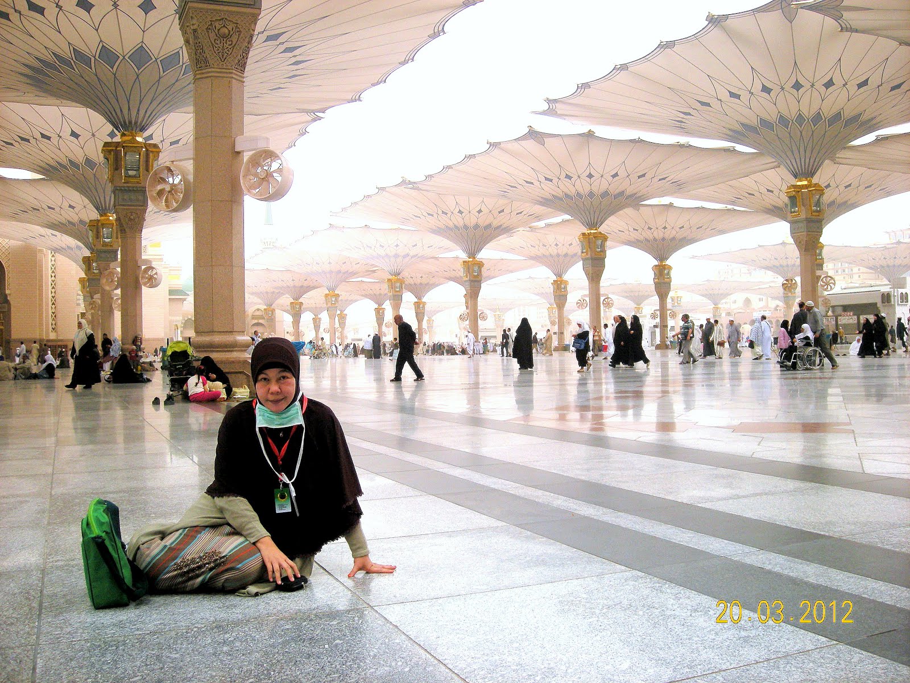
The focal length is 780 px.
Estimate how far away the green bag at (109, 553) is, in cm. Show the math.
Edges: (88, 506), (127, 604)
Real span ~ 29.1 cm
Span in pixels = sqrt((127 - 88)**2 + (604 - 506)**2) = 105 px
Distance from the camera = focal length * real span / span in pixels = 780 * 29.1 / 105 = 216.2 cm
